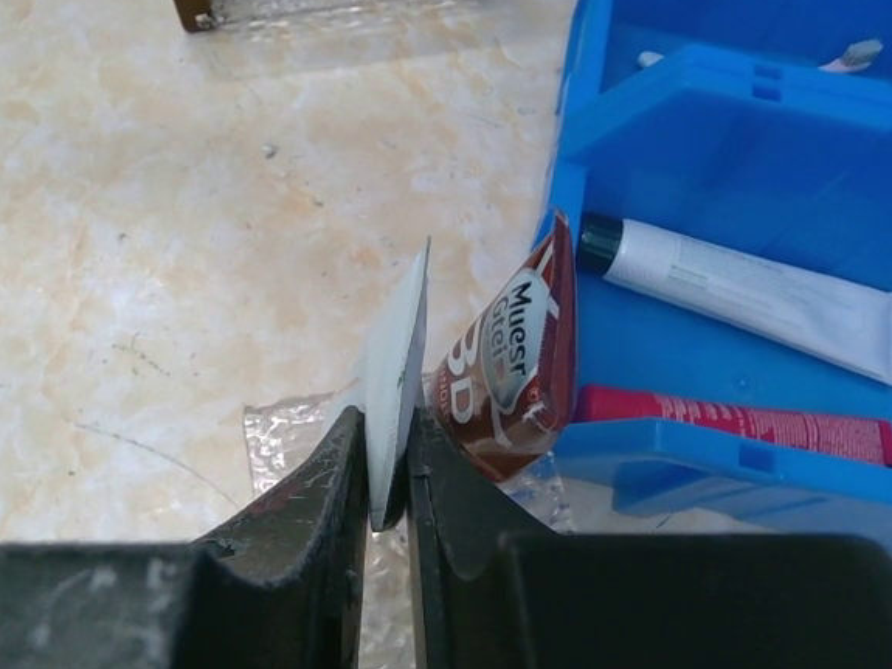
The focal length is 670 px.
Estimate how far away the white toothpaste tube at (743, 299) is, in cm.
33.0
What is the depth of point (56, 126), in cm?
36.6
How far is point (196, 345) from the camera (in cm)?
32.1
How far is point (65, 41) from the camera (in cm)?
38.8
